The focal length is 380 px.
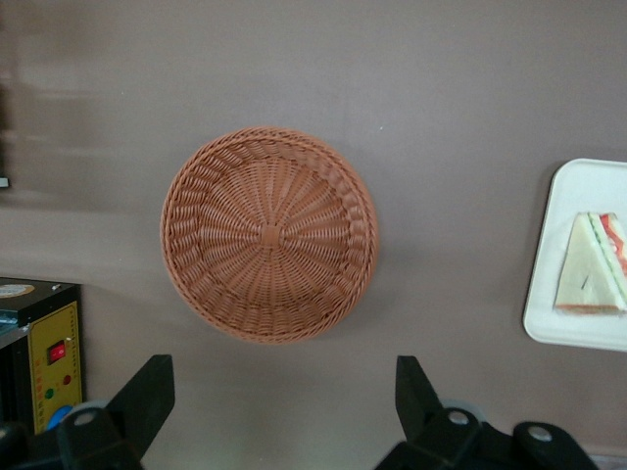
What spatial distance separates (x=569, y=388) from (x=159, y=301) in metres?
0.645

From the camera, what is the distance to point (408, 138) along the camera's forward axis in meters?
0.524

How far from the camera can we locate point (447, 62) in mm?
504

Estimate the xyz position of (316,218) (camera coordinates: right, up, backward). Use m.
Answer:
(0.001, 0.030, -0.538)

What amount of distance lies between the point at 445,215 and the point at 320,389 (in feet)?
1.079

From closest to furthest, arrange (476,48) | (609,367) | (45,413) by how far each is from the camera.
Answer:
1. (476,48)
2. (45,413)
3. (609,367)

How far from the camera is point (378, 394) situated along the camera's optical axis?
0.597 meters

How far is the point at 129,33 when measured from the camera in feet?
1.708

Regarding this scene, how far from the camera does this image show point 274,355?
59.5cm

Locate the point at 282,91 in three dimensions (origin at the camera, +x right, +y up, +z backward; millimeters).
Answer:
(-46, 205, -523)

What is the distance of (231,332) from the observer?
0.531 meters

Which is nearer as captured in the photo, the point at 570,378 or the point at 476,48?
the point at 476,48

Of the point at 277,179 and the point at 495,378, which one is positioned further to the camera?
the point at 495,378

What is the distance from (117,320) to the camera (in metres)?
0.601

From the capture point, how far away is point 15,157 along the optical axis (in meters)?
0.562

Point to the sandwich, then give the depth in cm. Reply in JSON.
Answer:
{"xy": [590, 265], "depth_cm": 53.8}

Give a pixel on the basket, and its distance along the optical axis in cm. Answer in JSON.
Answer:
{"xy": [269, 235], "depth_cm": 54.7}

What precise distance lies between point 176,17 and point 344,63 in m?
0.237

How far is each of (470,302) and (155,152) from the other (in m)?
0.512
